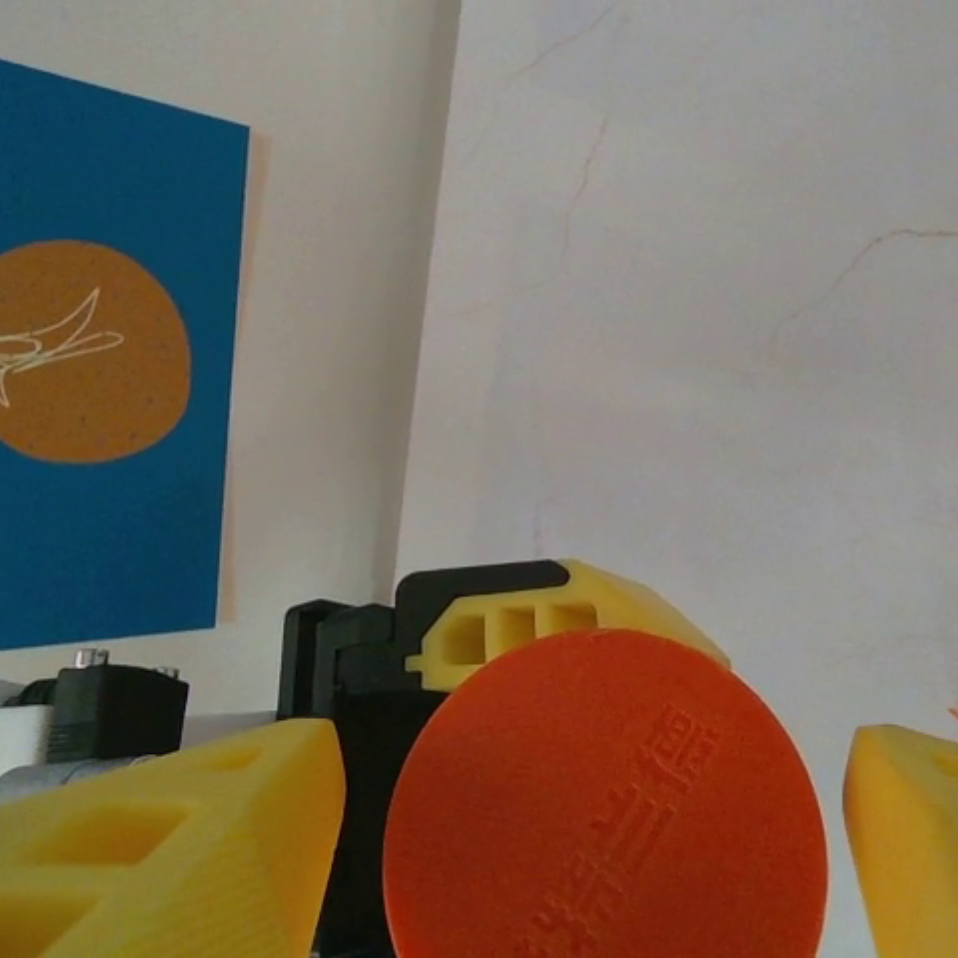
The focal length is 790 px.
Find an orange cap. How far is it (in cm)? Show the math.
Position in the image: (601, 799)
Edge pixels: (396, 793), (813, 793)
Size in pixels = 813 - 396 = 417 px
True size ≈ 4.7 cm
Depth = focal length · true size / size in pixels = 790 · 4.7 / 417 = 8.9 cm
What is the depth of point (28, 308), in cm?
54.4
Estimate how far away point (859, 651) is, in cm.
33.7
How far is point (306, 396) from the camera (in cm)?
67.4
